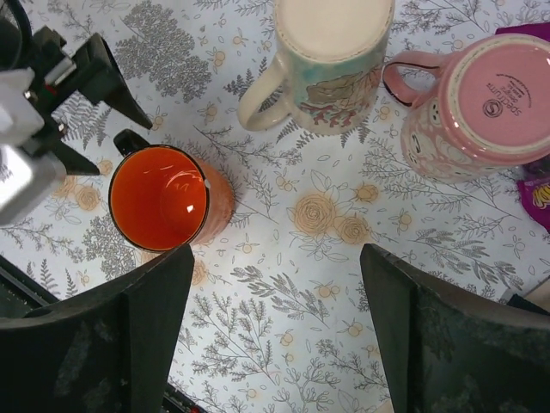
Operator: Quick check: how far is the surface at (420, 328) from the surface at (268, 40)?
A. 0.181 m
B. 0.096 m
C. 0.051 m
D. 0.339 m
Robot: D
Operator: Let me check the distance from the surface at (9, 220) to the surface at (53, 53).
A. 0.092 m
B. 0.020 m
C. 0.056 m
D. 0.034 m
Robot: A
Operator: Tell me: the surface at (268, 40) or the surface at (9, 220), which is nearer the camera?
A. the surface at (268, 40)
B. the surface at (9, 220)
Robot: B
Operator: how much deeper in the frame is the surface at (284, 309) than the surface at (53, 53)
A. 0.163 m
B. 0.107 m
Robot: A
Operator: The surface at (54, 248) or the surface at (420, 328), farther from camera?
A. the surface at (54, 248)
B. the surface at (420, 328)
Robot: A
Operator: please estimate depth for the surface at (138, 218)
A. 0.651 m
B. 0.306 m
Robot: B
